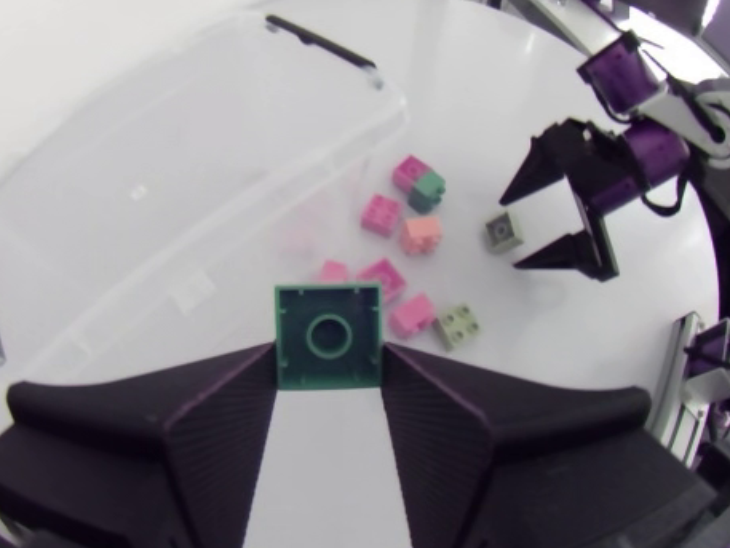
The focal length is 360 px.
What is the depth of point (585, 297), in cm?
31.3
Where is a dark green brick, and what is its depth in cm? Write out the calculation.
Position in the image: (329, 333)
Opposite edges: (275, 338), (380, 335)
Apparent size = sqrt((380 - 275)^2 + (338 - 335)^2) = 105 px
Actual size ≈ 3.1 cm
Depth = focal length * actual size / apparent size = 360 * 3.1 / 105 = 10.6 cm
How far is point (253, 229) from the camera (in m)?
0.164
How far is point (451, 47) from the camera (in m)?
0.519
